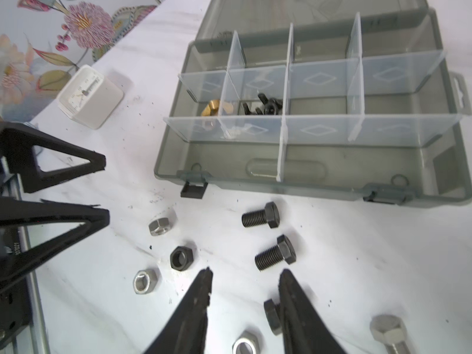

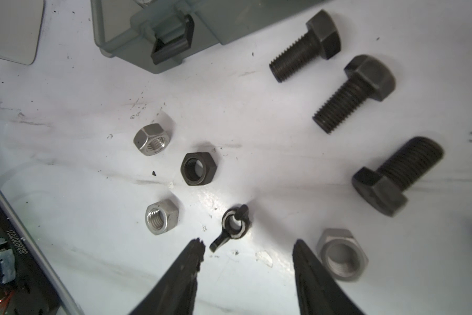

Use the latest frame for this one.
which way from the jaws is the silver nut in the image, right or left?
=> right
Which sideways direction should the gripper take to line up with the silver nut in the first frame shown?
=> left
